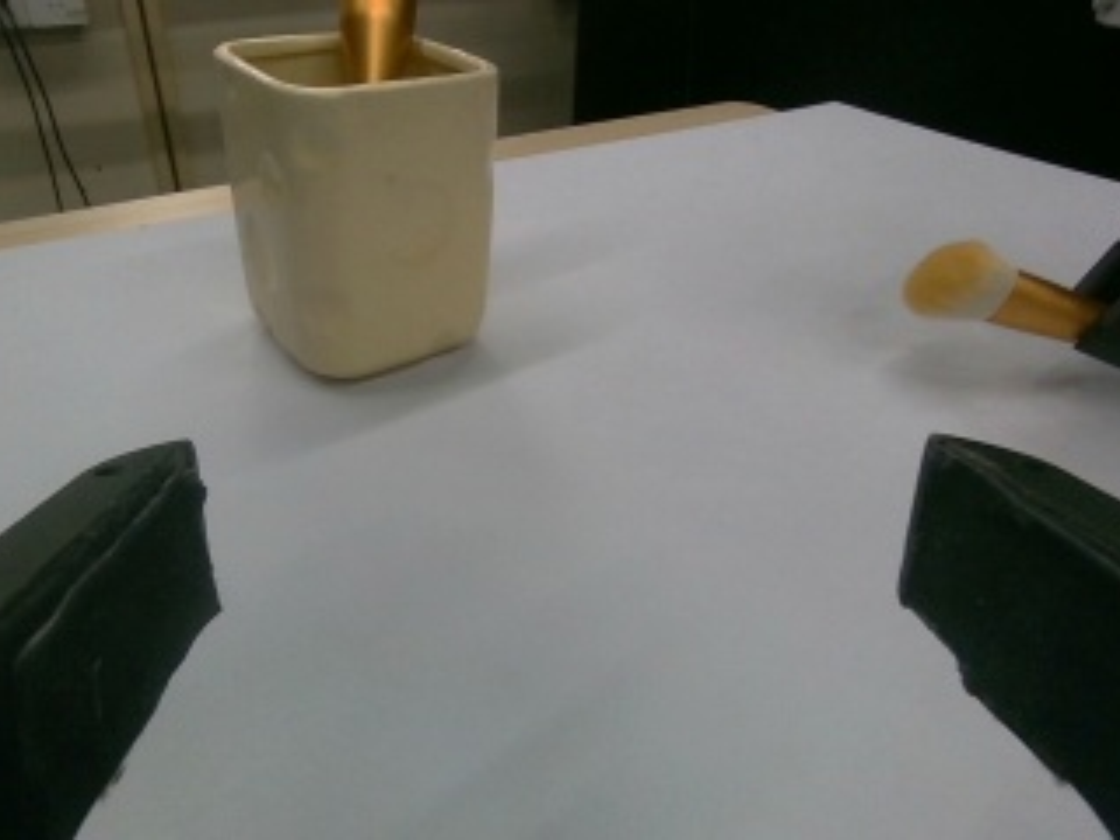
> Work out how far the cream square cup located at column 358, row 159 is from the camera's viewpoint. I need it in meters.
about 0.24 m
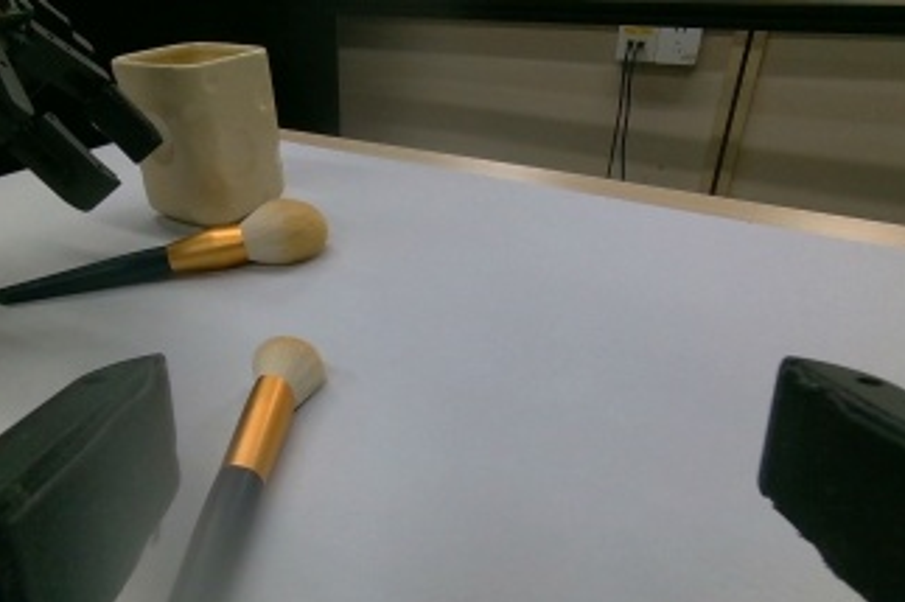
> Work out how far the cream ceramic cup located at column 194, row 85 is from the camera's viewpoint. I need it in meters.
about 0.37 m
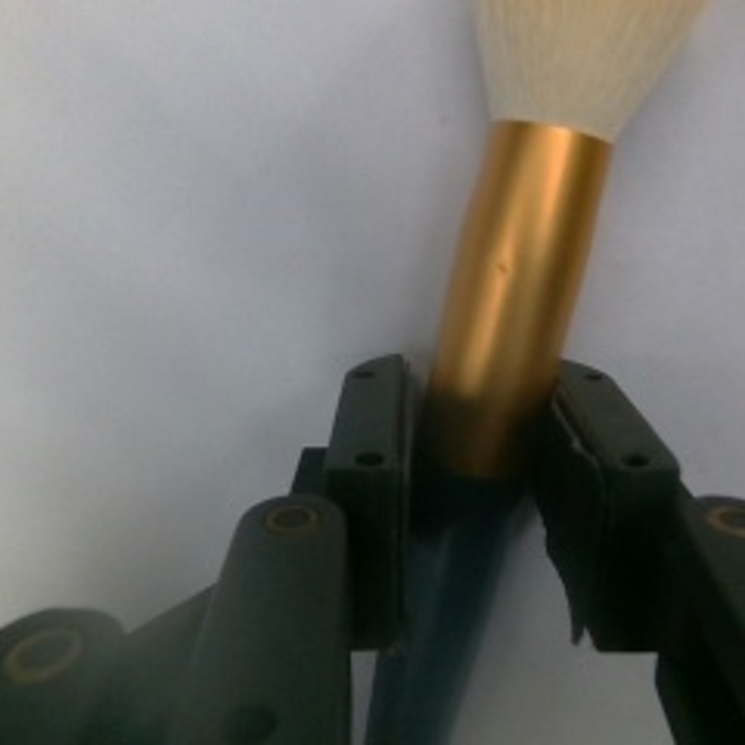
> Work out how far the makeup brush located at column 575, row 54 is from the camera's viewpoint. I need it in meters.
about 0.07 m
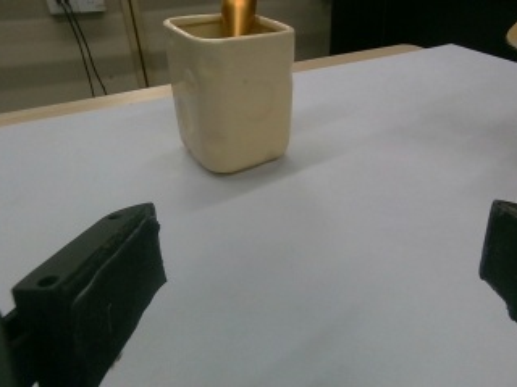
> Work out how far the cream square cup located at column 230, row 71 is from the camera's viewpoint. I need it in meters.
about 0.24 m
